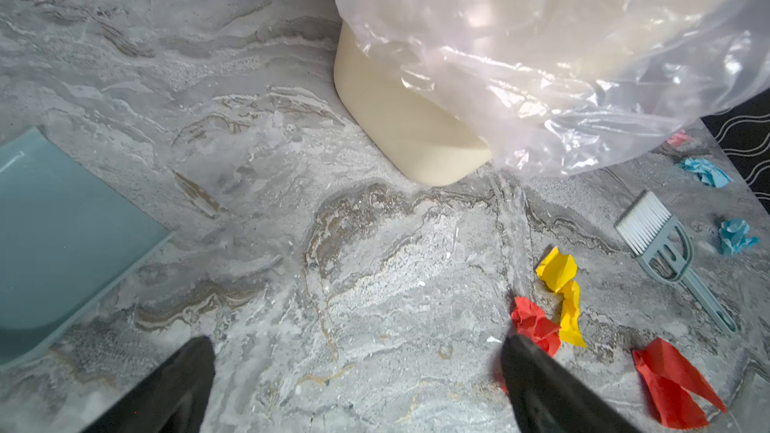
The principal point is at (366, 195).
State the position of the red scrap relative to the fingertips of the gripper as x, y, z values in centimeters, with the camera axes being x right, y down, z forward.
(17.1, 7.6, 19.5)

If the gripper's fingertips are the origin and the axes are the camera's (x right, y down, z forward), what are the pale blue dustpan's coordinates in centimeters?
(-22.8, -1.5, 11.5)

